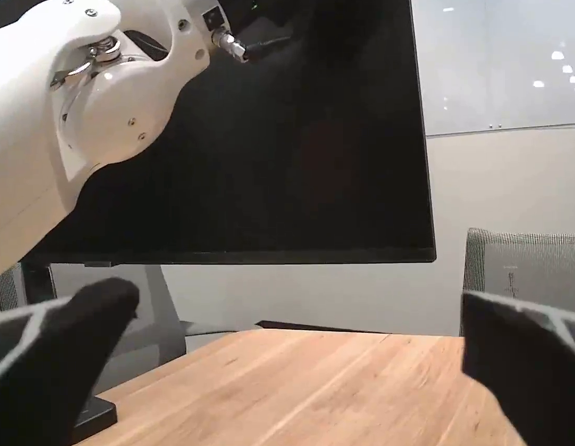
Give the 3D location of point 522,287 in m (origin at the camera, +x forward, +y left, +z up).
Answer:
(1.049, -0.491, -0.141)

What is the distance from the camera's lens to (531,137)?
2498mm

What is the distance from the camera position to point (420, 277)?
112.32 inches

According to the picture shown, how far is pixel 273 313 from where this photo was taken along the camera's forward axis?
3381 mm

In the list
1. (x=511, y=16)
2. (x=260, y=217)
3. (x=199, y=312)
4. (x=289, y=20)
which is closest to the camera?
(x=289, y=20)

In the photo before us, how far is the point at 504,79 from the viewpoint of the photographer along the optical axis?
2.55 m

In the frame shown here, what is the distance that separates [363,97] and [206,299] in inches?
104.37

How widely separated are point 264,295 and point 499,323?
10.845 ft

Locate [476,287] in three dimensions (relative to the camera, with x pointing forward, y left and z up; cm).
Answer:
(109.6, -41.0, -14.4)

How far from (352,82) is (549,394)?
1.236 ft

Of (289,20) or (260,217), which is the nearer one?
(289,20)

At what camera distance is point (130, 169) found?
56.1 cm

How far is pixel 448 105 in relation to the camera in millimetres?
2726

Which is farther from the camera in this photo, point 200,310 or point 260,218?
point 200,310

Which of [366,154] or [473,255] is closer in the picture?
[366,154]

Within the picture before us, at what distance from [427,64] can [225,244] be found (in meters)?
2.56

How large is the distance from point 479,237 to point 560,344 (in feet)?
3.65

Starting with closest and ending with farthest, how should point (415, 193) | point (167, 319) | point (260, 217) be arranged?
1. point (415, 193)
2. point (260, 217)
3. point (167, 319)

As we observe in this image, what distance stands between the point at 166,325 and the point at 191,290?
1.56 m

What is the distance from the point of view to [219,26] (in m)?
0.32

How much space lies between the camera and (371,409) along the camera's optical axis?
0.69 metres

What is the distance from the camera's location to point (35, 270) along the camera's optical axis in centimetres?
73.7

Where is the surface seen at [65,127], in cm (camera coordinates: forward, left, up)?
(28.2, 12.8, 5.3)
